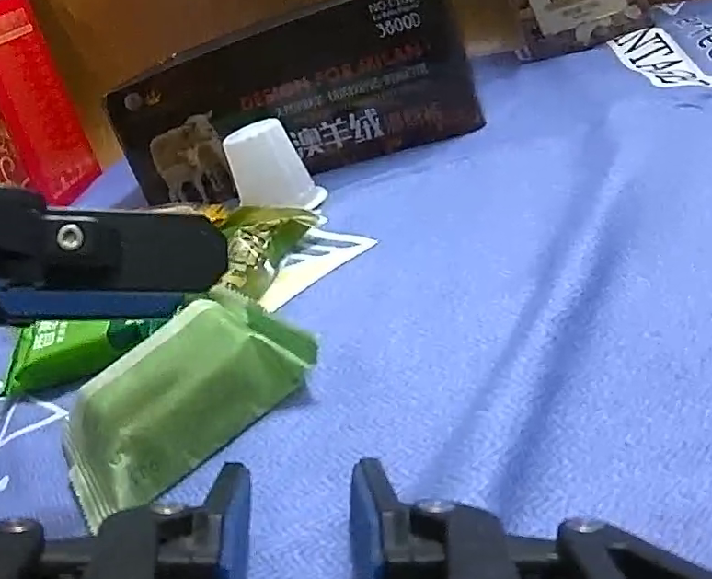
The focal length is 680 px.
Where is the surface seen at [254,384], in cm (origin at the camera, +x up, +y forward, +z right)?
(-2.8, 20.0, -3.0)

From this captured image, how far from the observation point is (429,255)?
0.25 meters

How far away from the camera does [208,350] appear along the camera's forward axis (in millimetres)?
196

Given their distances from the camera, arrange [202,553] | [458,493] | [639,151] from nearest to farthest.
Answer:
[202,553] < [458,493] < [639,151]

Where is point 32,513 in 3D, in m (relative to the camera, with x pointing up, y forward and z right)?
(-0.073, 0.198, -0.105)

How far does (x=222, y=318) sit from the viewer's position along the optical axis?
199 mm

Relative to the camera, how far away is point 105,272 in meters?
0.14

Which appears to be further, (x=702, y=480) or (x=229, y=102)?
(x=229, y=102)

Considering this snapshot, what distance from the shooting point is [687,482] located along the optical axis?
13.1cm

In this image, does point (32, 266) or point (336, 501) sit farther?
point (336, 501)

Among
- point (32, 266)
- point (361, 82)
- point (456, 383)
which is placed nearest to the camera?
point (32, 266)

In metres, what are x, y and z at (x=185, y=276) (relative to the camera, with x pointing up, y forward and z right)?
(0.003, 0.146, -0.037)

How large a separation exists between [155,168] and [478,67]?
0.820 ft

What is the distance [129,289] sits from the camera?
0.456ft

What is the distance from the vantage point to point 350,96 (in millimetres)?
351

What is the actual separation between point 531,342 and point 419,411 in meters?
0.04

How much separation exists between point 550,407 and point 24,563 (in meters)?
0.13

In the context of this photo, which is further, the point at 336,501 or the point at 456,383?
the point at 456,383

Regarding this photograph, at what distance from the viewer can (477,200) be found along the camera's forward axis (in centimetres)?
26.9

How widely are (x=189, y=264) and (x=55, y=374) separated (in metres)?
0.14

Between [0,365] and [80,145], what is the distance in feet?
1.11

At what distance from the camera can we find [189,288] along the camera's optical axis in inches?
5.76

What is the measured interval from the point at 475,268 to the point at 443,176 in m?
0.09
